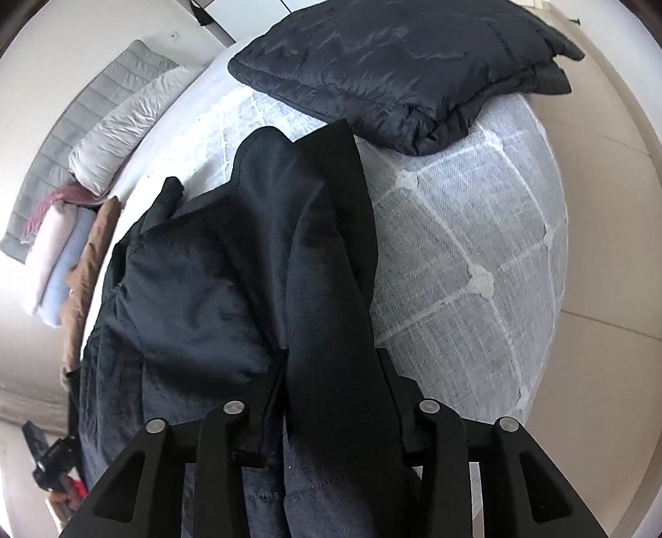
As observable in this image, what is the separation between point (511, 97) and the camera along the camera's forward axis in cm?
13.9

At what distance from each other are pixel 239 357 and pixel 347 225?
0.301 feet

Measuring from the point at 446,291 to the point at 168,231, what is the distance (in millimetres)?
164

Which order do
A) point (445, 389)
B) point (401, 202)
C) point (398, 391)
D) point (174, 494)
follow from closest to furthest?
point (174, 494) < point (398, 391) < point (445, 389) < point (401, 202)

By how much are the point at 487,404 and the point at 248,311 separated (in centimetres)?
13.1

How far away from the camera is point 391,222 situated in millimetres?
135

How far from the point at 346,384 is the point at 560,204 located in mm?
176

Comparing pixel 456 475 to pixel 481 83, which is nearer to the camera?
pixel 456 475

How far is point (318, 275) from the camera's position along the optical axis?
105 millimetres

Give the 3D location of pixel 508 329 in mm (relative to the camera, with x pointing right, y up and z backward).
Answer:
(87, -28, -110)

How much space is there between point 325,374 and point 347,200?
3.39 inches

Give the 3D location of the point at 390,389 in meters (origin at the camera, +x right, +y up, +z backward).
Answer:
(0.020, -0.040, -0.083)

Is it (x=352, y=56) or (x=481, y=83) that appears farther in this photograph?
(x=352, y=56)

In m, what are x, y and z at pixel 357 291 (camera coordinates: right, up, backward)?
(0.010, -0.009, -0.106)

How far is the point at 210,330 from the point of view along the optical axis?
0.478 feet

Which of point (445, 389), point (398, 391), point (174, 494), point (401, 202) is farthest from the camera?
point (401, 202)

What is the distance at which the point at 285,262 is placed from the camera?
4.99 inches

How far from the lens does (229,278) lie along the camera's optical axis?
0.15 meters

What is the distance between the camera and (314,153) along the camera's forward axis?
5.82 inches

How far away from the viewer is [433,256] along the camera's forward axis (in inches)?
4.80

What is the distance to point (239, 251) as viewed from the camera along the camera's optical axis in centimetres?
15.1

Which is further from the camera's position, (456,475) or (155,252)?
(155,252)

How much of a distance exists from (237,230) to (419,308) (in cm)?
11.1
